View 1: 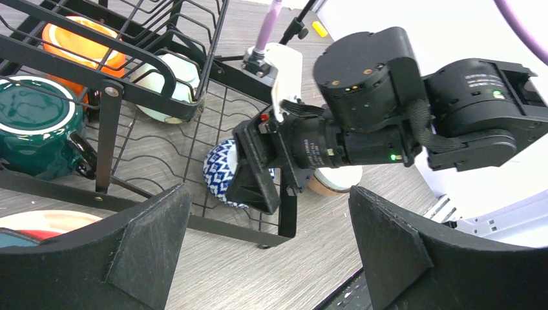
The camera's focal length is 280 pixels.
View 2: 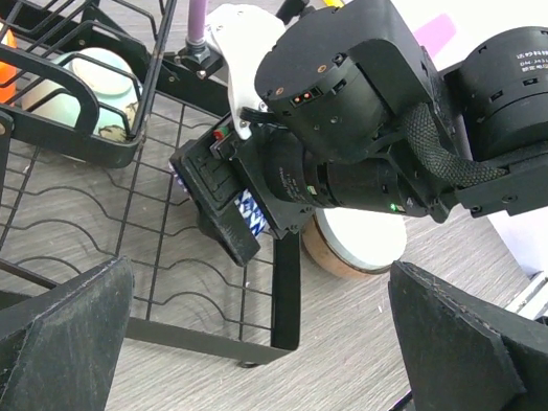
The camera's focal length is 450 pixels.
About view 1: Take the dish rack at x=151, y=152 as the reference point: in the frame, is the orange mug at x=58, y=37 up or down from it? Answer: up
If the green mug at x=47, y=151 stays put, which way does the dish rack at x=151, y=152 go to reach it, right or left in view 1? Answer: left
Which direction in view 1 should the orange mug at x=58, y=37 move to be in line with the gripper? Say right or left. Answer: right
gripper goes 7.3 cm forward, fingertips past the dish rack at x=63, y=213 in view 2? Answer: no
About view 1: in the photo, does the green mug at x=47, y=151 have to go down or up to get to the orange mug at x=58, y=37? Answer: up
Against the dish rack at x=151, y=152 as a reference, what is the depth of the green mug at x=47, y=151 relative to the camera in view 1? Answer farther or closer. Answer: closer
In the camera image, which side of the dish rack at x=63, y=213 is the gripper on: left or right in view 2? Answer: right
